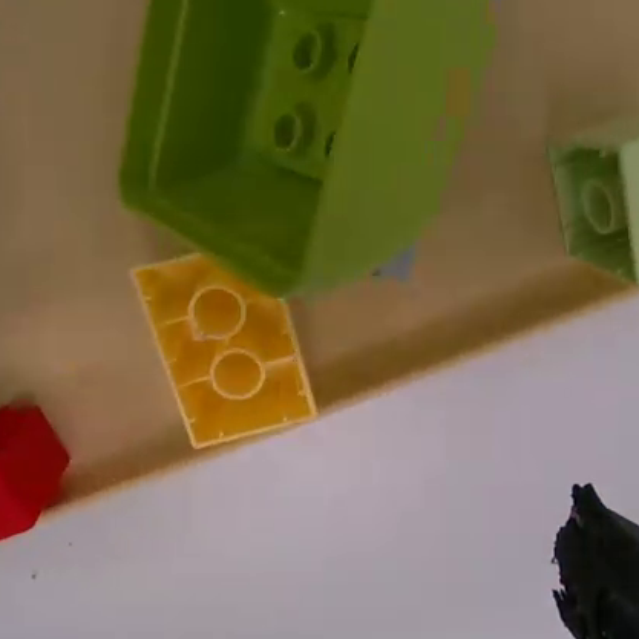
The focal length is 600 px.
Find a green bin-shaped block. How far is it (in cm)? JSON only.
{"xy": [403, 129], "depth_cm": 9.6}
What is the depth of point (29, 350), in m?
0.17
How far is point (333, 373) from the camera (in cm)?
16.7
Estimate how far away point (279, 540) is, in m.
0.19
